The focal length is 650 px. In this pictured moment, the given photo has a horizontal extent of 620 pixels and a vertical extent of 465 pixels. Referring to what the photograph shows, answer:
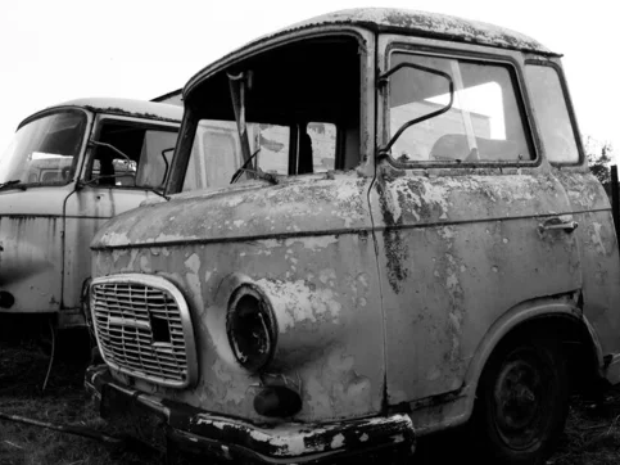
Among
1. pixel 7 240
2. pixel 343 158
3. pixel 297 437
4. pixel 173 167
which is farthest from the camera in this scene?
pixel 7 240

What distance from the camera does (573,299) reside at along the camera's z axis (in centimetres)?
304

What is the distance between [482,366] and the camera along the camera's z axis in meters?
2.65

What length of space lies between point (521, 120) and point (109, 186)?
339 cm

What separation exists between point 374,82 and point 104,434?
2.15m

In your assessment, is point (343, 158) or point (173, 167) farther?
point (173, 167)

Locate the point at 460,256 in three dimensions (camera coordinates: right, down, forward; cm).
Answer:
(61, 10, 265)

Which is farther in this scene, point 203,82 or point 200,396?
point 203,82

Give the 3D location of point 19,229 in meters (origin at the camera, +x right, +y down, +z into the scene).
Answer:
(-2.21, -0.02, 4.90)

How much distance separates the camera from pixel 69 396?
488 cm

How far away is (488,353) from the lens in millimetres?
2664

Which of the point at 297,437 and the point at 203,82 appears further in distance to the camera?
the point at 203,82

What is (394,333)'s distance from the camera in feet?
7.94

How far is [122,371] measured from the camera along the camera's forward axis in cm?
300

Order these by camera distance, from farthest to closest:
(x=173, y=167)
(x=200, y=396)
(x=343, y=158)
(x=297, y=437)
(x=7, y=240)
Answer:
(x=7, y=240) → (x=173, y=167) → (x=343, y=158) → (x=200, y=396) → (x=297, y=437)

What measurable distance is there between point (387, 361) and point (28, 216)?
356 centimetres

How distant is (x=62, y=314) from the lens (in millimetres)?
4925

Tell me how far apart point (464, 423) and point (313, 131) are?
1.91m

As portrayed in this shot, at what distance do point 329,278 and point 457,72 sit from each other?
124 cm

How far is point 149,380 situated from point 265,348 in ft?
2.55

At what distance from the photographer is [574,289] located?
3.03 m

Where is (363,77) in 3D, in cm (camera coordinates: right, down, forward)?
(22, -63, 266)

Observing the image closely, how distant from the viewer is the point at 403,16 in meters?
2.78
